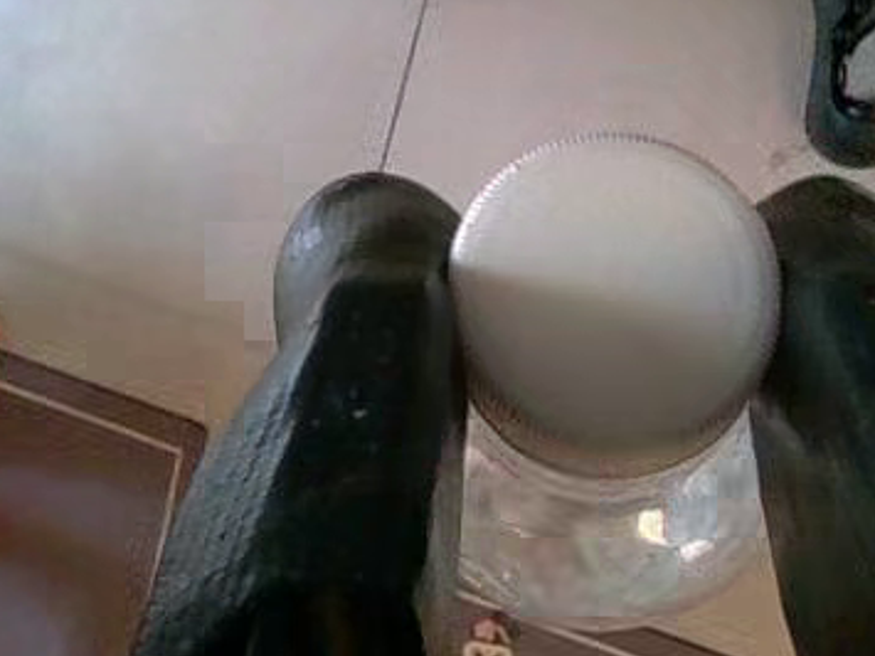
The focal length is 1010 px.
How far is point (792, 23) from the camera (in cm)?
61.7
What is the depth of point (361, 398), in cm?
6.5
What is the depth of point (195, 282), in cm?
73.7
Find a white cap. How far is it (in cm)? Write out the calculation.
Location: (610, 267)
Opposite edges: (589, 139), (650, 469)
Size in pixels = sqrt((650 - 589)^2 + (469 - 139)^2) = 336 px
Real size: about 2.8 cm
Distance from the camera = focal length * real size / size in pixels = 1010 * 2.8 / 336 = 8.4 cm
